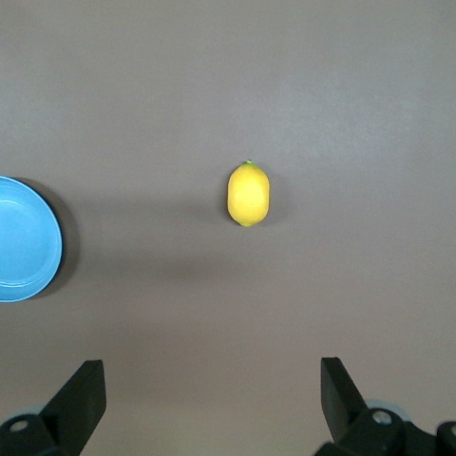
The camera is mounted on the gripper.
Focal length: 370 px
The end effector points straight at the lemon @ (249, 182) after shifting 0.029 m to the right and 0.083 m up.
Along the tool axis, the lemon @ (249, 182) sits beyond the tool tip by 0.330 m.
